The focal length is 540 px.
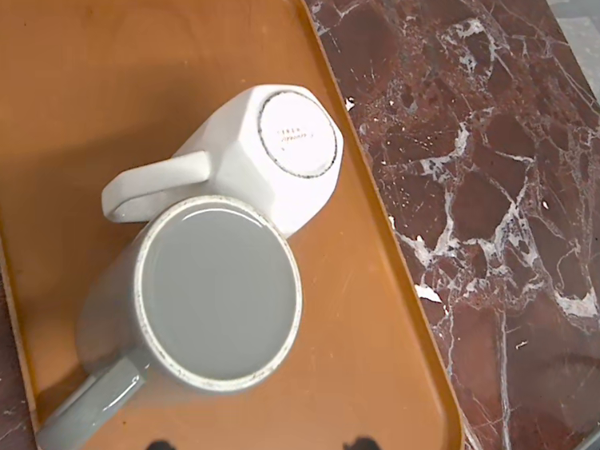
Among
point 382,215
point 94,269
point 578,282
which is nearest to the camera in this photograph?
point 94,269

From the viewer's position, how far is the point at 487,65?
588 mm

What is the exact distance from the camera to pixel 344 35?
1.587 ft

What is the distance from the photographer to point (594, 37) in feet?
2.448

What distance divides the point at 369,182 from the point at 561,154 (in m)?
0.295

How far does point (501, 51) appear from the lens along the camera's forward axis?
2.007 feet

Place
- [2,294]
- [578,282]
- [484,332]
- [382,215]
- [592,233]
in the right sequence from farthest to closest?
[592,233]
[578,282]
[484,332]
[382,215]
[2,294]

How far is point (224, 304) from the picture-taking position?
0.731 feet

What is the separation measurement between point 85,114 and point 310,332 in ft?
0.654

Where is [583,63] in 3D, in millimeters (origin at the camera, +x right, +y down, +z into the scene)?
(393, -215, 763)

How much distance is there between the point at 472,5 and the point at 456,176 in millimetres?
223

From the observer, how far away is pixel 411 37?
1.750 feet

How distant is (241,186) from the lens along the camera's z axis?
264 mm

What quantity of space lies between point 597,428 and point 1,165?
1.683ft

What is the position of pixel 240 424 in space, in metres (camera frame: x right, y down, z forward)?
(-0.037, 0.108, 0.331)

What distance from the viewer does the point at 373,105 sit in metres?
0.476

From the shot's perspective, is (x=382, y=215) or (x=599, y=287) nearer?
(x=382, y=215)

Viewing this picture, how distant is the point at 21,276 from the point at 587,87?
67.7cm

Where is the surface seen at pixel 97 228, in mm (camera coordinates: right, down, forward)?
(-122, 1, 315)

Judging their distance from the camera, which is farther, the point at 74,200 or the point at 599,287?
the point at 599,287

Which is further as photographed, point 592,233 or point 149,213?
point 592,233

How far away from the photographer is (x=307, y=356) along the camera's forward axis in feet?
1.203

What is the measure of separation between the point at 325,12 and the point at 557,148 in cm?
30.6
